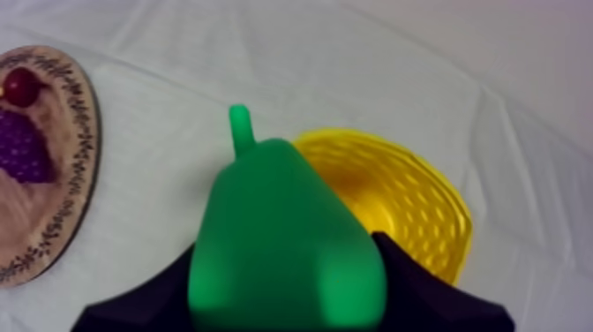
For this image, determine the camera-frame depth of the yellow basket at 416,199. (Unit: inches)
12.1 in
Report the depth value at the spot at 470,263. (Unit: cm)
35.9 cm
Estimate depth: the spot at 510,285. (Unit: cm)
36.2 cm
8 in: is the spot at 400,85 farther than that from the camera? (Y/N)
Y
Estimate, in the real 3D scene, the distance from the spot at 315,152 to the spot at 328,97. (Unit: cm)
11.5 cm
